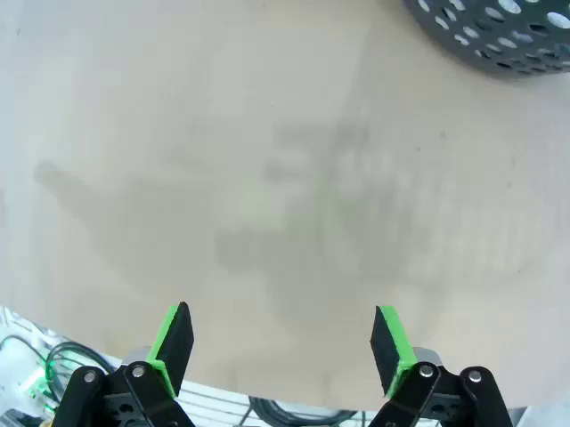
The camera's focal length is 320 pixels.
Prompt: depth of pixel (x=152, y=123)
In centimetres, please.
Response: 26.8

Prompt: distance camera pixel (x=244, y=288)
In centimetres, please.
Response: 28.7

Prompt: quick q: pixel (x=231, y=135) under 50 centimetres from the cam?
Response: yes

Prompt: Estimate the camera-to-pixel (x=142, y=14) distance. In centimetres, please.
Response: 24.9

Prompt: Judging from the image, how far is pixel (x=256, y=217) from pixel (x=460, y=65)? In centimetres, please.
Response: 22.5

